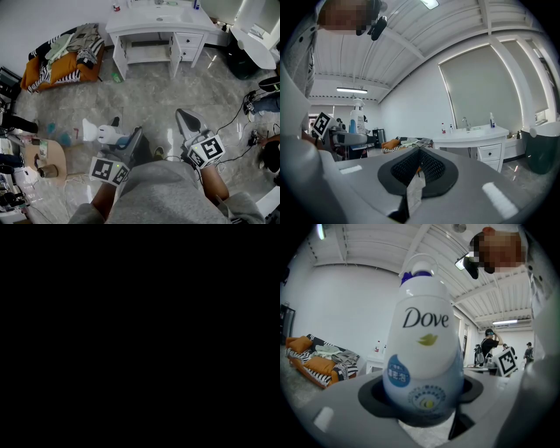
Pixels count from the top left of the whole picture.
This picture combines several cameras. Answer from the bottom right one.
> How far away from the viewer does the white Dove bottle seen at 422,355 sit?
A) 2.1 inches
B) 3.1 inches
A)
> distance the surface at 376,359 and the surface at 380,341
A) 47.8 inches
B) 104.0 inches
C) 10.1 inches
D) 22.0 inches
D)
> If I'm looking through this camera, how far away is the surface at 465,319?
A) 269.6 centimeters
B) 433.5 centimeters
A)
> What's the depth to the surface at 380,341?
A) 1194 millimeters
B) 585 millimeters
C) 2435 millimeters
A)
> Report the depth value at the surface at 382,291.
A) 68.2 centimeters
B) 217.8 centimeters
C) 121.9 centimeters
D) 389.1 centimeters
C)
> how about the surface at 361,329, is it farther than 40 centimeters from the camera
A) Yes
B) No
A)
